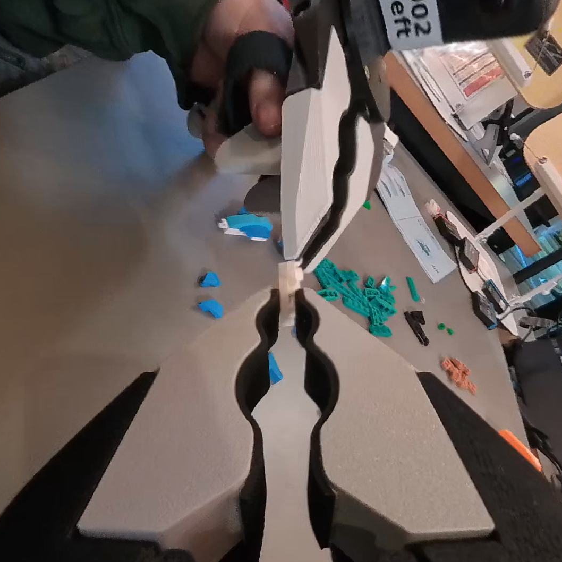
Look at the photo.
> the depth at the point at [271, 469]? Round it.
Close to 22 cm.
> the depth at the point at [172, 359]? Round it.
Close to 10 cm.
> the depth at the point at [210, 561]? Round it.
Close to 7 cm.
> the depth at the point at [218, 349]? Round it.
Close to 10 cm.
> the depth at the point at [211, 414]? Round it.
Close to 8 cm.
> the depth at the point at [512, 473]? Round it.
Close to 7 cm.
